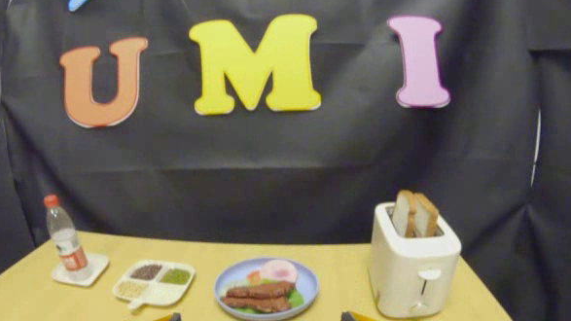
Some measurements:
Prompt: Estimate how far from the lens the toaster at pixel (412, 269) is. (Unit: inches) Round it. Reply in plain English.
Response: About 17 in.

Prompt: How far does the camera sit from the small tray at pixel (153, 283)? (Unit: inches) Round it. Reply in plain English.
Response: The depth is 22 in.

Prompt: Estimate the distance from the camera to the blue plate at pixel (227, 280). (Unit: inches) Round it. Reply in plain English.
Response: That's 23 in.

Prompt: Figure out whether the table at pixel (48, 309) or the spot at pixel (455, 95) is nearer the camera. Reply in plain English.
Response: That would be the table at pixel (48, 309).

Prompt: Say the depth of the spot at pixel (136, 163). (Unit: inches) Round it. Reply in plain English.
Response: 33 in or so.

